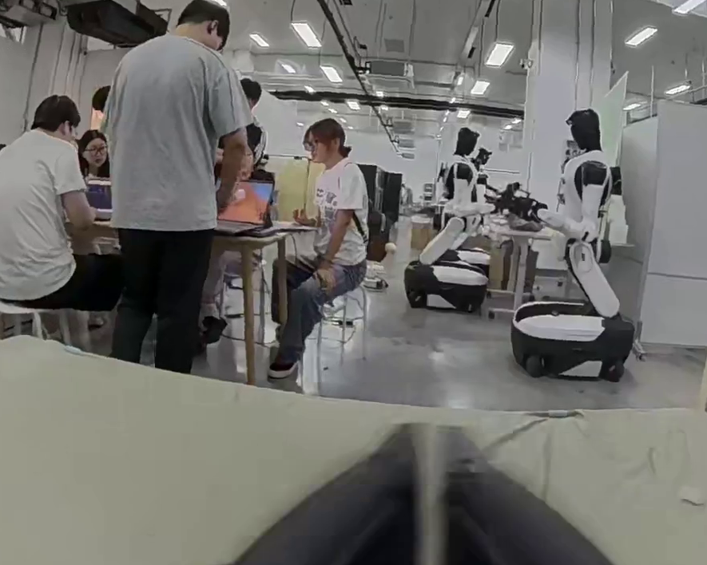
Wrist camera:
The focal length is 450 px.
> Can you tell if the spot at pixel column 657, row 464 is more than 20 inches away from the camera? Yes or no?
yes
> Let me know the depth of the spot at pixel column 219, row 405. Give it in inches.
roughly 39.4 inches
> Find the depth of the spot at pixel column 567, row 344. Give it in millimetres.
roughly 2276 millimetres
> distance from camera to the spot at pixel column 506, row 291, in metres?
roughly 4.168 metres
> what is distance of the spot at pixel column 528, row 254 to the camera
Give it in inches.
roughly 162.3 inches
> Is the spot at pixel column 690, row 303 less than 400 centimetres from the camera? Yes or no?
yes
